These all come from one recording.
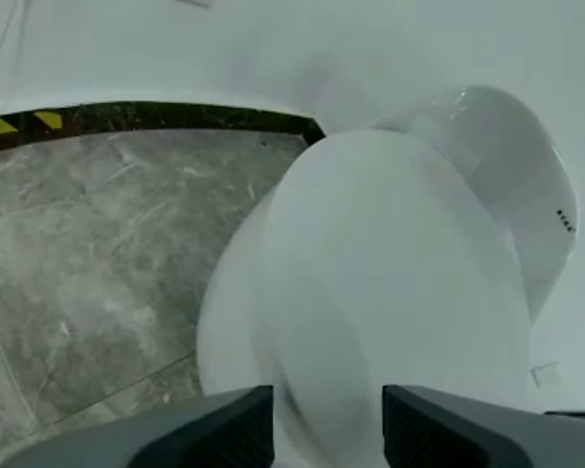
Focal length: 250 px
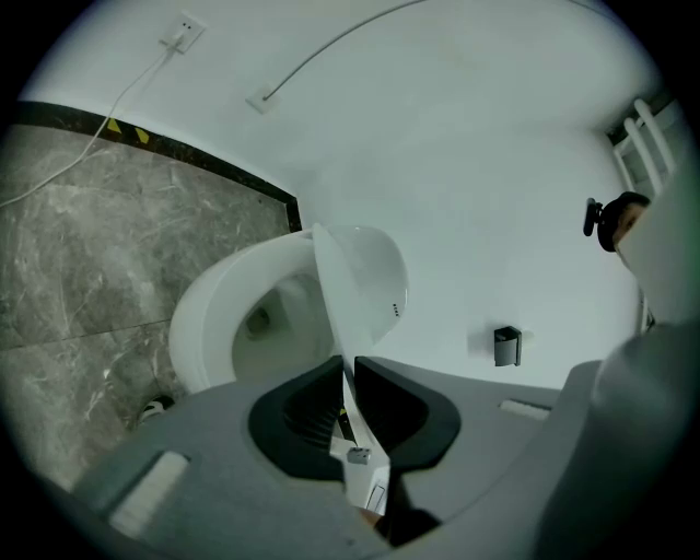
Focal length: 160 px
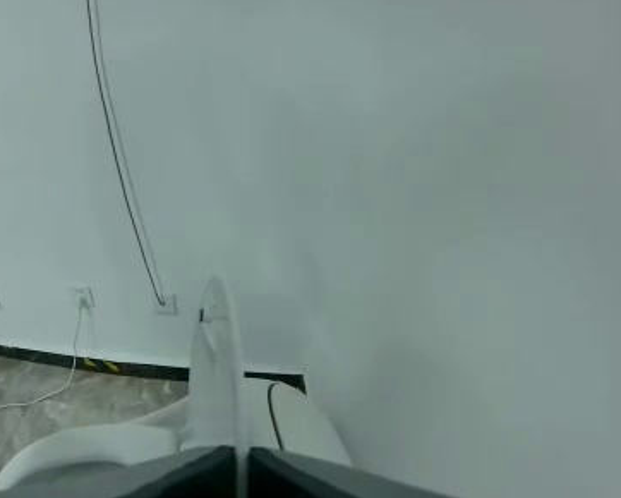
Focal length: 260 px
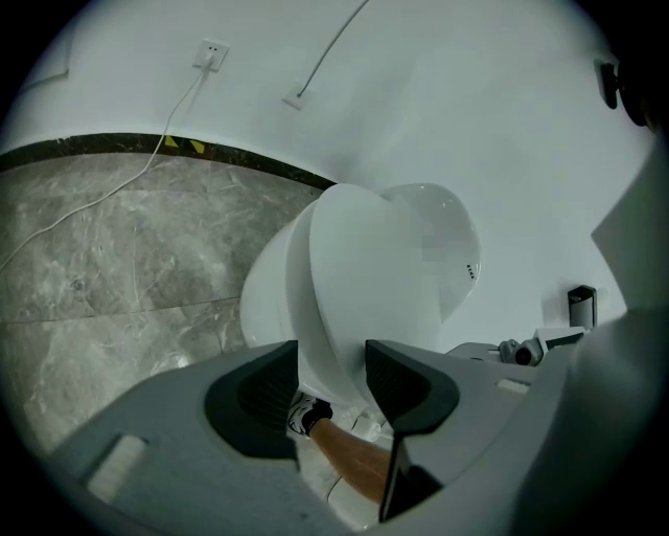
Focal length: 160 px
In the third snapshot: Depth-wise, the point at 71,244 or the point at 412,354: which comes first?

The closer one is the point at 412,354.

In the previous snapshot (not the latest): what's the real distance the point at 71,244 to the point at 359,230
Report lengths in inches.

Best guess: 38 in.

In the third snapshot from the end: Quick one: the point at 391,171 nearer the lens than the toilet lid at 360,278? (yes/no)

no

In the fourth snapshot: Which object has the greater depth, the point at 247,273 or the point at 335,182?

The more distant is the point at 335,182.

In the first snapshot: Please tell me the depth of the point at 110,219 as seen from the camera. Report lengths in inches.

I'd estimate 21 in.

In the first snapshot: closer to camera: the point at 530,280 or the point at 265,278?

the point at 265,278

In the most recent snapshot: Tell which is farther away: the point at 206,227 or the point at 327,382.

The point at 206,227, I'd say.

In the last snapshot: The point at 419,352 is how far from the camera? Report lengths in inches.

Around 3 in.

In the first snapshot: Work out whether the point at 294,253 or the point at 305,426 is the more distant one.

The point at 294,253 is deeper.

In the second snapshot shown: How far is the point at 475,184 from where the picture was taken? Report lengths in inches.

The camera is 26 in from the point at 475,184.

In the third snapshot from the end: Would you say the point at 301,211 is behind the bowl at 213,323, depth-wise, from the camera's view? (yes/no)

yes

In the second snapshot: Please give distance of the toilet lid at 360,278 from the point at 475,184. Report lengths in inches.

Close to 31 in.

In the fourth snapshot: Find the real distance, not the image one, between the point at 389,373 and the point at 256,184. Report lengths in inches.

About 33 in apart.

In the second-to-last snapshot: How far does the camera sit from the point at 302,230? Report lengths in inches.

It's 34 in away.

